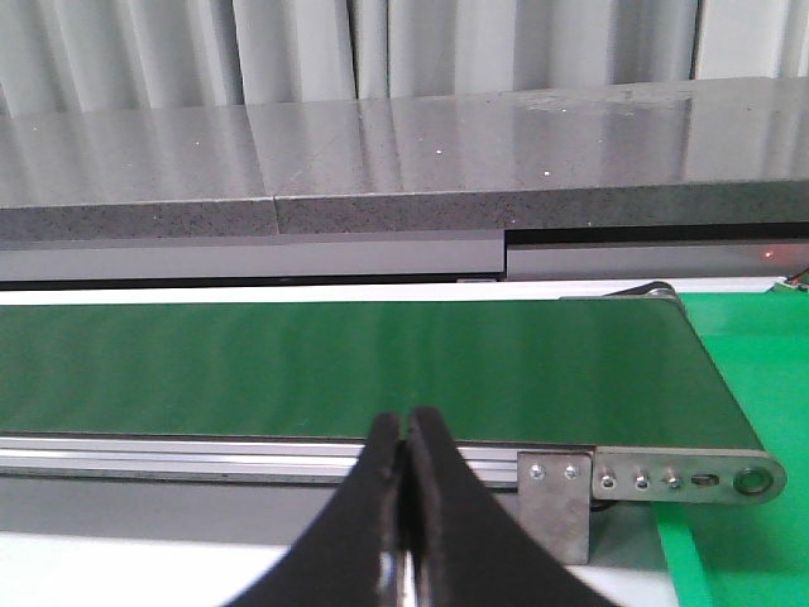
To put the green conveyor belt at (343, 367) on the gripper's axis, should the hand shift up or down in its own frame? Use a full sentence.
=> For pointing at the green conveyor belt at (343, 367), the required vertical shift in the tool frame is down.
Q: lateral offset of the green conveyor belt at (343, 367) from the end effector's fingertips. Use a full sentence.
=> In the left-right direction, the green conveyor belt at (343, 367) is displaced from the claw by 3.8cm left.
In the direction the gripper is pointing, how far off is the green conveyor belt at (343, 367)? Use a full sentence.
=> The along-axis distance from the fingertips to the green conveyor belt at (343, 367) works out to 22.9cm.
